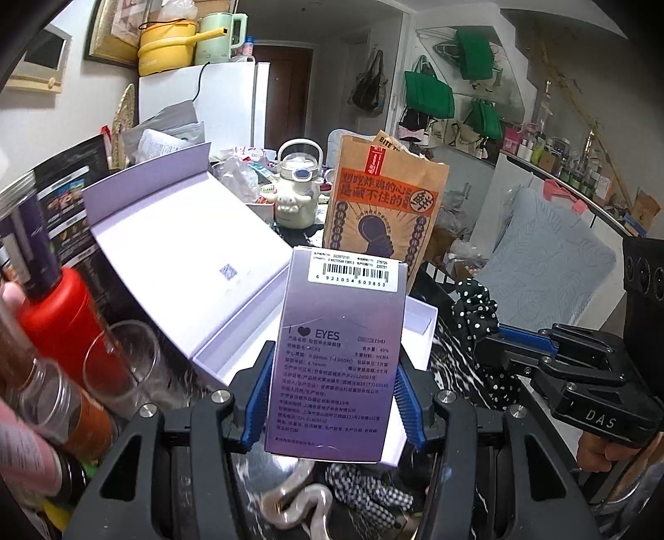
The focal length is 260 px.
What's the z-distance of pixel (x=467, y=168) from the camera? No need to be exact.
1.9 m

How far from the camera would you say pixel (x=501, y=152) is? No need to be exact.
1.3 m

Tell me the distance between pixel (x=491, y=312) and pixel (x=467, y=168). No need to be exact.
2.3 m

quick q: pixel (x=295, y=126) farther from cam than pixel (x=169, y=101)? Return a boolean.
true

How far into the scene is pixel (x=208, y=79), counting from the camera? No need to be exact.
0.6 m

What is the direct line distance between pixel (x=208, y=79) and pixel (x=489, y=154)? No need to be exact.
2.5 m

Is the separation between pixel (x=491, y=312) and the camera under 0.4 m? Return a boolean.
true

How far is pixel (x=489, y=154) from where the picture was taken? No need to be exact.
1.9 m

